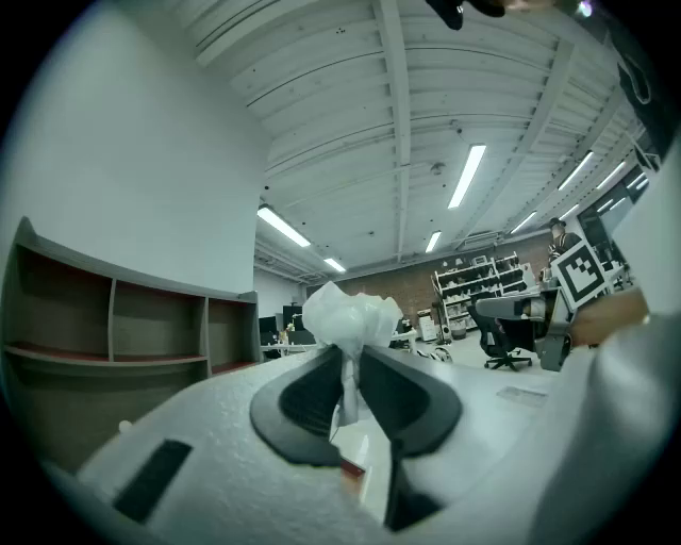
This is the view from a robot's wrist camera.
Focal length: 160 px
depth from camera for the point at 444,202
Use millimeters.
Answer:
roughly 2705 mm
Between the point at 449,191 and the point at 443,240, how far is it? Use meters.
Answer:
roughly 2.398 m
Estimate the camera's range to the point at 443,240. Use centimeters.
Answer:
roughly 441.4 cm
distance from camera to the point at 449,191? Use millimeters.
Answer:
roughly 2369 mm
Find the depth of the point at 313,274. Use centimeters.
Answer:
roughly 492.7 cm
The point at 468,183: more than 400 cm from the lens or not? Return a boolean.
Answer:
false
